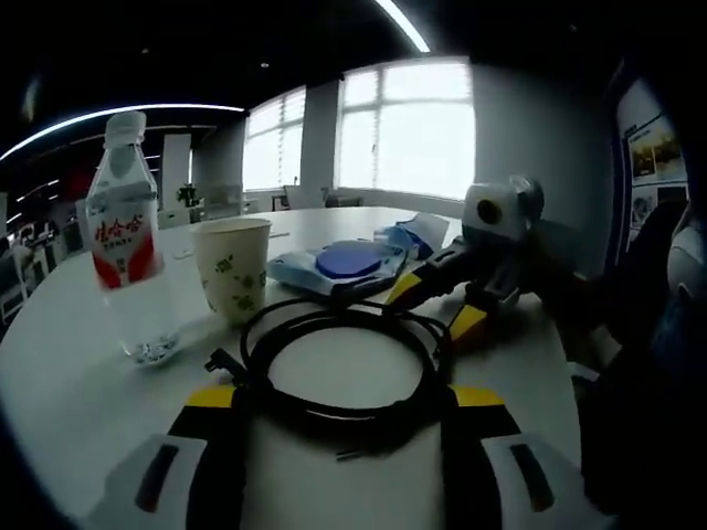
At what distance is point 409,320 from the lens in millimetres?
207

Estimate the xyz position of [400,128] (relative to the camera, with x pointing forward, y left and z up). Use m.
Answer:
(2.263, -0.599, 1.775)

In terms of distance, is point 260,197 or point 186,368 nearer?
point 186,368

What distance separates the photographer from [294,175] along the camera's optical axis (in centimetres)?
350.1

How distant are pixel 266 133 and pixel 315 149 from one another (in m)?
1.565

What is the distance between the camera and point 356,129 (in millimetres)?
2617

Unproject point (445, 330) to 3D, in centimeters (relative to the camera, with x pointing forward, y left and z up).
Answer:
(17.0, -7.6, -3.9)

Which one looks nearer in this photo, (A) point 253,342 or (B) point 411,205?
(A) point 253,342

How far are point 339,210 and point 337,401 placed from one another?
1376 millimetres

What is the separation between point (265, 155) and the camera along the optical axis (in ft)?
12.578

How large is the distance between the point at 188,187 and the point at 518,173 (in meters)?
4.215

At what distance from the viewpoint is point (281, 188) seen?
3.717 m

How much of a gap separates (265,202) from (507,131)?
3.927m

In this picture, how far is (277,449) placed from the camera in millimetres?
88

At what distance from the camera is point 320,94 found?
2.697m

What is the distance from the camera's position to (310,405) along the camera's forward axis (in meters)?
0.102

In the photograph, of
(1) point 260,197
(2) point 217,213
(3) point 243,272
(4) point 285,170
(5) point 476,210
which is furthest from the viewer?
(1) point 260,197
